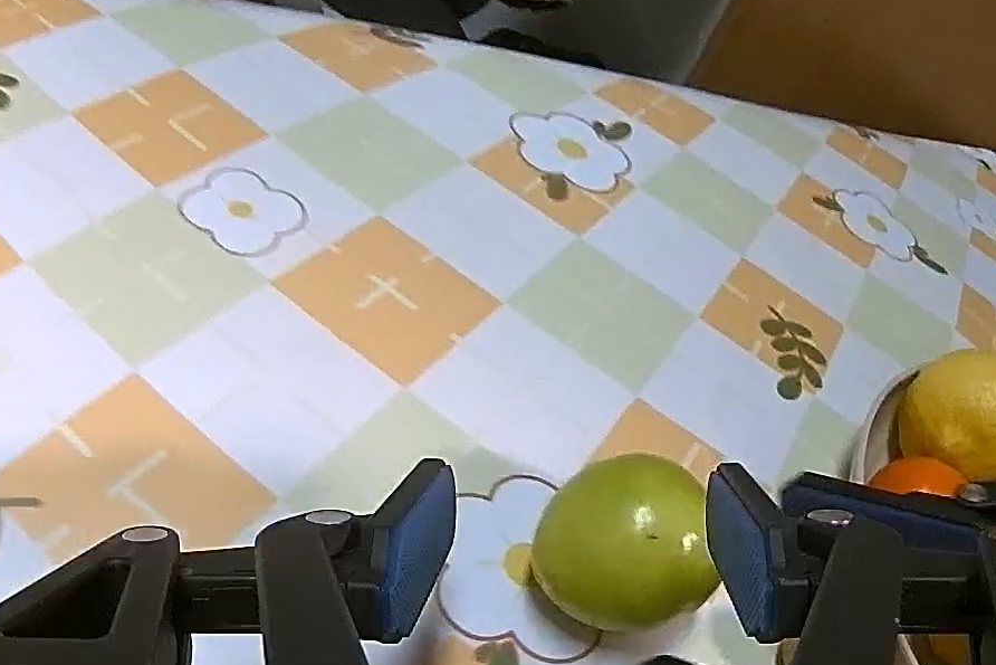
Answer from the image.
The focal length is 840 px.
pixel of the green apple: column 628, row 557
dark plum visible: NO
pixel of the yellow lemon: column 974, row 411
